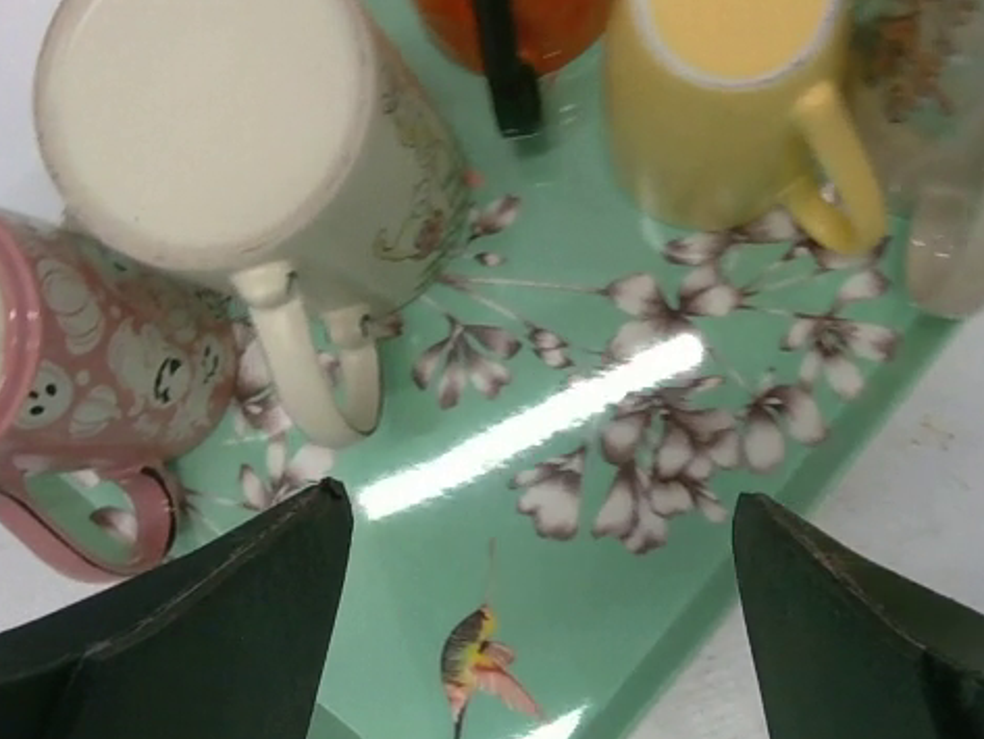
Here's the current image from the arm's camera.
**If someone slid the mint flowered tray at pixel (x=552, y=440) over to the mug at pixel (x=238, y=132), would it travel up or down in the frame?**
up

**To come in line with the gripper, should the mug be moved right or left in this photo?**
right

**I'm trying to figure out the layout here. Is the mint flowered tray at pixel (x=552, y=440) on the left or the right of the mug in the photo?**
right

